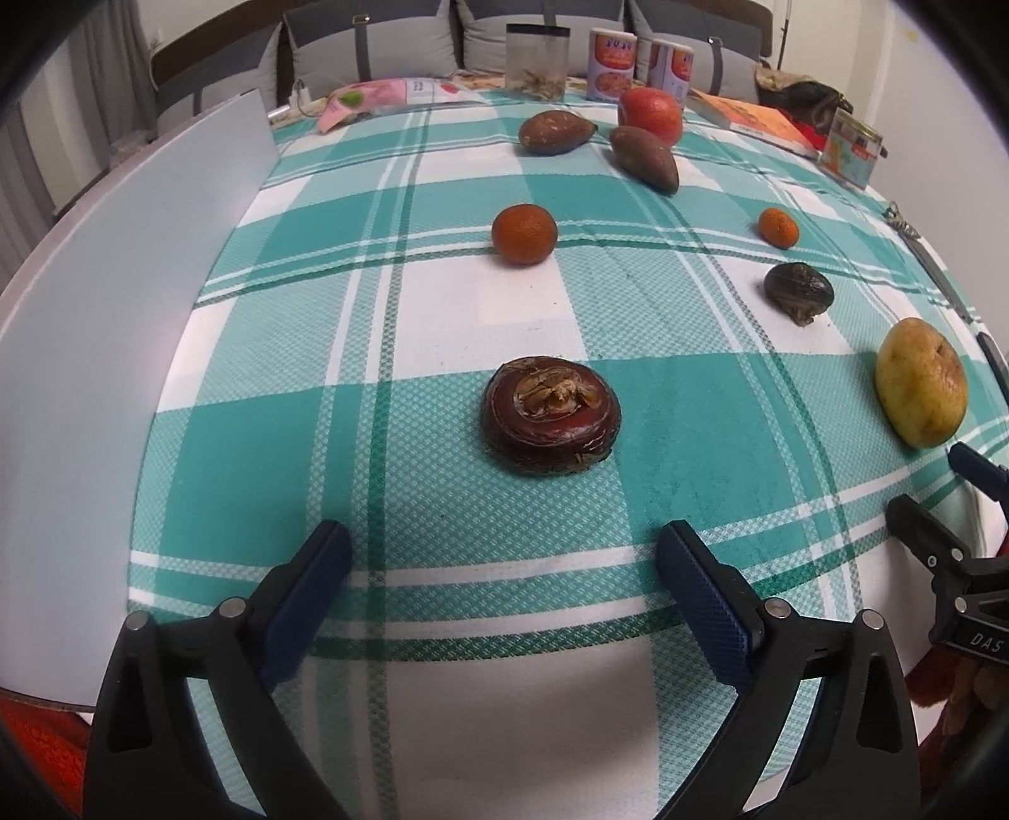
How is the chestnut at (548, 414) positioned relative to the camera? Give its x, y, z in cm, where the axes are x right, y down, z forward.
(1.4, -0.1, 11.5)
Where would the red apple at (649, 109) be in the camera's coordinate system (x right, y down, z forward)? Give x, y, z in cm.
(13.2, -27.0, 24.2)
